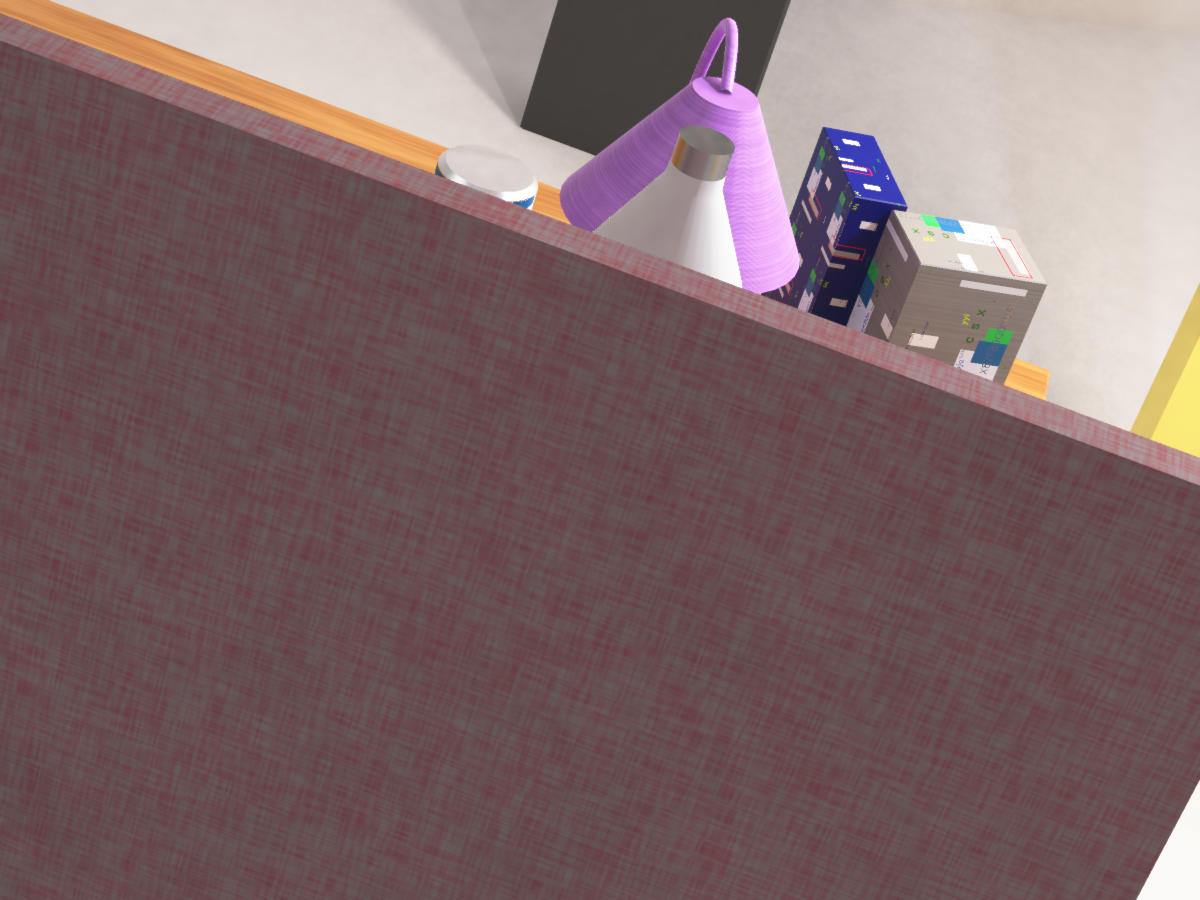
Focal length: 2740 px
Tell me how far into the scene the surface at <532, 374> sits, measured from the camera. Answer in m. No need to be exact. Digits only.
1.0
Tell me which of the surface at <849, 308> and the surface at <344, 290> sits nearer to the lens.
surface at <344, 290>
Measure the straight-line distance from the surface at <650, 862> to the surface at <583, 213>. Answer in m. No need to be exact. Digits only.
0.6
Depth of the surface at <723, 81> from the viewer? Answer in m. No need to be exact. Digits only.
1.6
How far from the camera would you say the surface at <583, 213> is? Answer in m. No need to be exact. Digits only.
1.6
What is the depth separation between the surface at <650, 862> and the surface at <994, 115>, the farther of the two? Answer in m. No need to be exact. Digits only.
3.4
